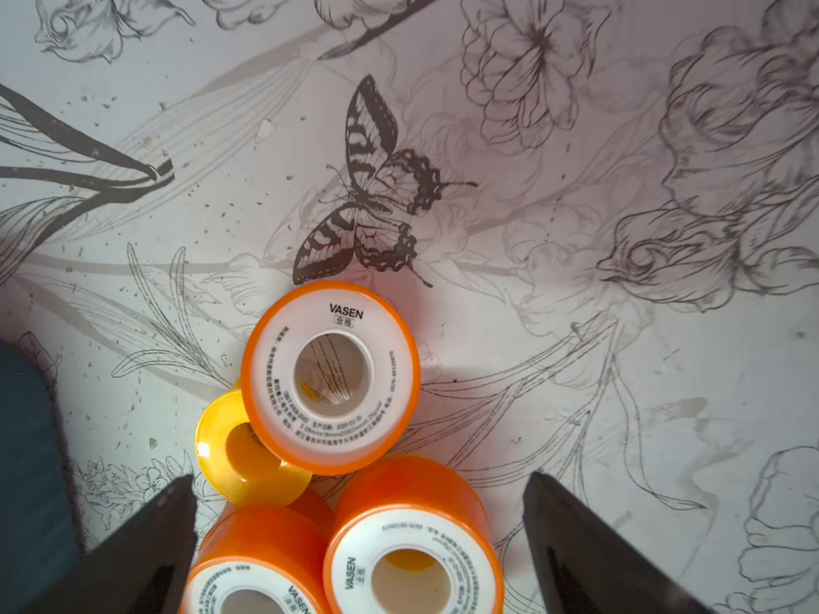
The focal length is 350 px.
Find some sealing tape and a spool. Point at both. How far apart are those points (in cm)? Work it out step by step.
Sealing tape: pixel (248, 474), depth ~ 16.6 cm
Spool: pixel (397, 544), depth ~ 13.4 cm
Difference across the image ~ 6.9 cm
Depth difference = 16.6 - 13.4 = 3.2 cm
Distance = sqrt(difference across the image**2 + depth difference**2) = sqrt(6.9**2 + 3.2**2) = 7.6 cm
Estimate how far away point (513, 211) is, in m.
0.150
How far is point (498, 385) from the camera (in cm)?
16.4
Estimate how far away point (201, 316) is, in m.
0.182
